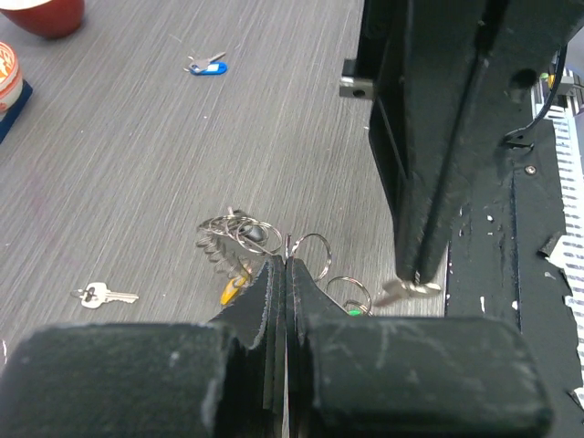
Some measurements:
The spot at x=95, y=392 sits 30 mm from the camera.
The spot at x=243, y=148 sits 404 mm from the camera.
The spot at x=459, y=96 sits 115 mm from the camera.
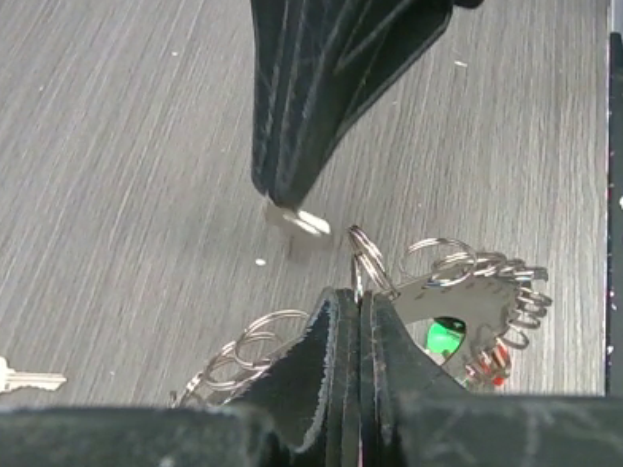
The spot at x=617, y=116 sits 367 mm from the camera.
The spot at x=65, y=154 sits 403 mm from the camera.
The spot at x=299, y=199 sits 173 mm from the camera.
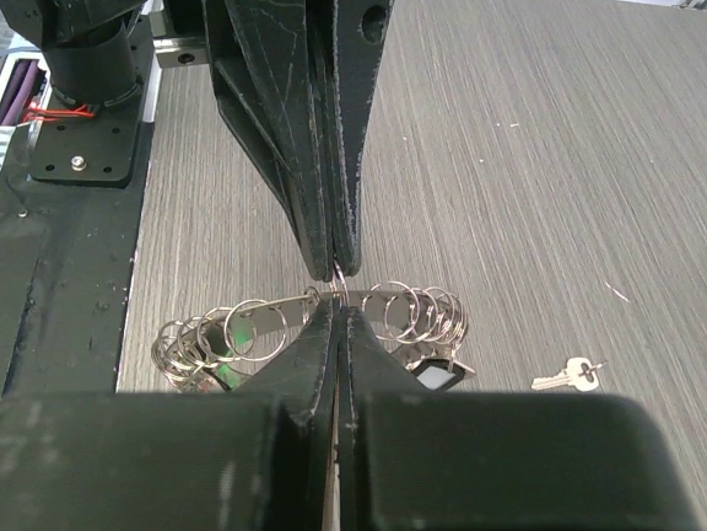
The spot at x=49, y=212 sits 333 mm from the camera.
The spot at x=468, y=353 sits 339 mm from the camera.
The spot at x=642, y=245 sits 418 mm from the camera.
